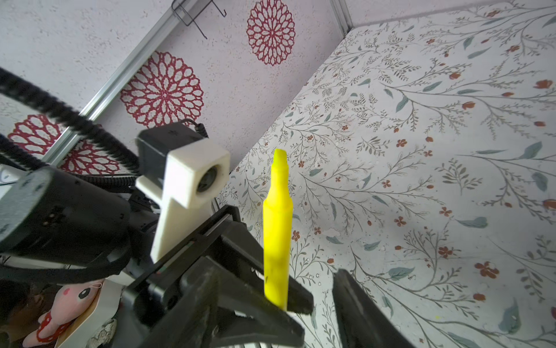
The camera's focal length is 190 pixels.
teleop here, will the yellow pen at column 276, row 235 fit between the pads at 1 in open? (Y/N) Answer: Y
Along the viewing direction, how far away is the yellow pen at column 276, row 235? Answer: About 3.9 in from the camera.
